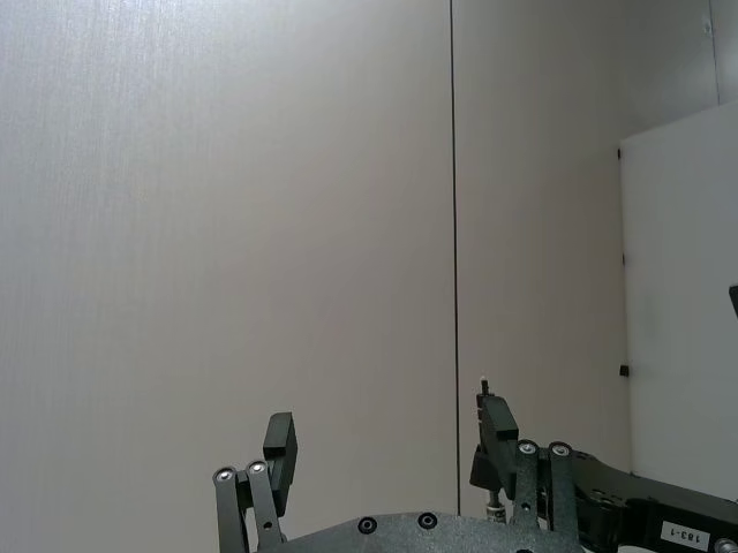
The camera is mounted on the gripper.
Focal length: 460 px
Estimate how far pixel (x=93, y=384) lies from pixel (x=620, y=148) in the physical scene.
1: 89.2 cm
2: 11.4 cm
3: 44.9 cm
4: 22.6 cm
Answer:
1
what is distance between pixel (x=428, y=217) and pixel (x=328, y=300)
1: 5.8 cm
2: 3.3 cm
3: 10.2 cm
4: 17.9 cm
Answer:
4
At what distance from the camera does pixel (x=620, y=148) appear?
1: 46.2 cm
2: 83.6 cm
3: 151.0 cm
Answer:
2
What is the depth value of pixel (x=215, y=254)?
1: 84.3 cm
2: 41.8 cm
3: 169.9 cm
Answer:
2
